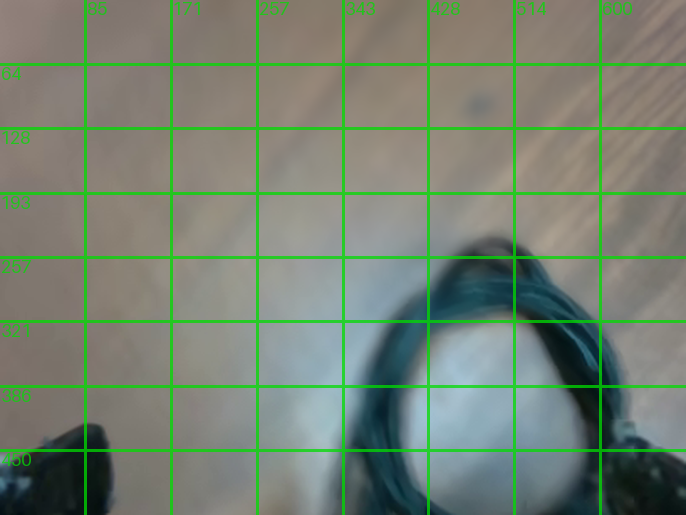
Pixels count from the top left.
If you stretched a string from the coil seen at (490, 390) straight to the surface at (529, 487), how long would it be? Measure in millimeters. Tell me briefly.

Somewhere around 41 mm.

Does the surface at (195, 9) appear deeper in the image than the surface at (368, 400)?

Yes.

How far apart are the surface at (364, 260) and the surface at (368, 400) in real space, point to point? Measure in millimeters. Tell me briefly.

Looks like 66 mm.

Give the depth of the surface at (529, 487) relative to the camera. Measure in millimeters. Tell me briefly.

Looks like 216 mm.

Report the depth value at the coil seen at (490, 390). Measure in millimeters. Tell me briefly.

Approximately 233 mm.

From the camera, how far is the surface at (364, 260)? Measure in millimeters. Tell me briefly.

Somewhere near 265 mm.

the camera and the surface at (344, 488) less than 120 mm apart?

No.

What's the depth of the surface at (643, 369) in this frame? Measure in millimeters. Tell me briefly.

I'd estimate 227 mm.

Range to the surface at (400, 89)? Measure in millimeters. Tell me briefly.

About 299 mm from the camera.

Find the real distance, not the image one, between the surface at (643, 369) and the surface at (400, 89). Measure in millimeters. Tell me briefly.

Estimated: 186 mm.

